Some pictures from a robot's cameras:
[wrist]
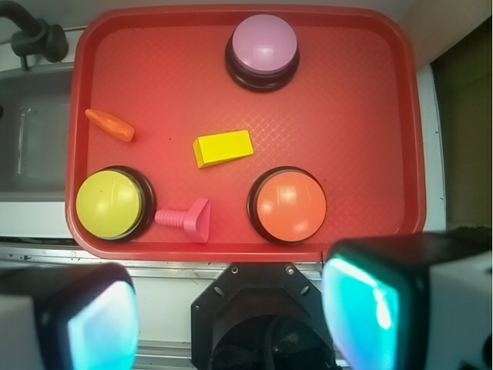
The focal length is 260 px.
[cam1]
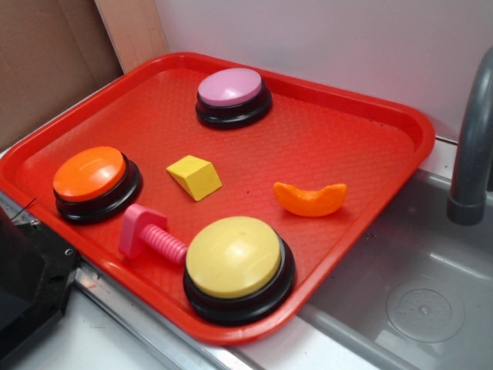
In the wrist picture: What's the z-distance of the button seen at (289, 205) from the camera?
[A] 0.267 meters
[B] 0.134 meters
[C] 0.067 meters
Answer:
A
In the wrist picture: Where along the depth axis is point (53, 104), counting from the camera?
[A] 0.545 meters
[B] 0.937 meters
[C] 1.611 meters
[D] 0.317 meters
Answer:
D
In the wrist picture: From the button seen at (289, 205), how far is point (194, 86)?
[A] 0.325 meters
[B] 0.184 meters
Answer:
B
